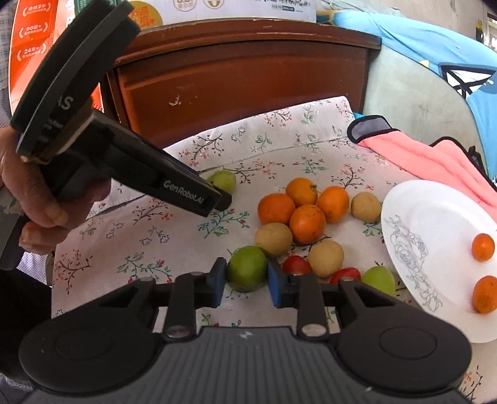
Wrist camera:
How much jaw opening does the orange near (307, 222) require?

2.9 cm

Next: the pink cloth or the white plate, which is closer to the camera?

the white plate

